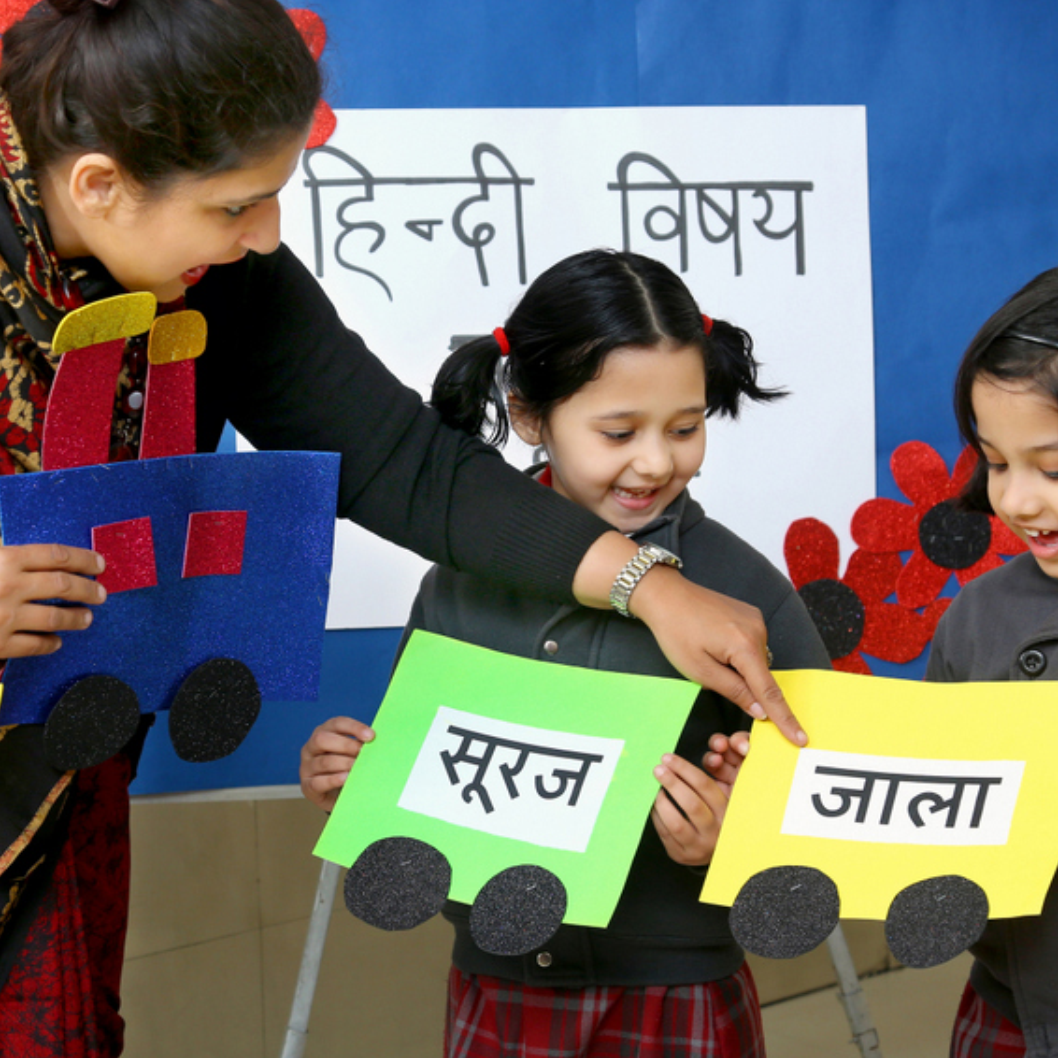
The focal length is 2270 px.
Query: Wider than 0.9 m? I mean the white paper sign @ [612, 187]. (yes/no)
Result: no
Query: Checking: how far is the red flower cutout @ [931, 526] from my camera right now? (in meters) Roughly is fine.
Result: 1.8 m, roughly.
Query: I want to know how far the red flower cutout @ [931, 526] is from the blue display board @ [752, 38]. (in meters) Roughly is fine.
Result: 0.5 m
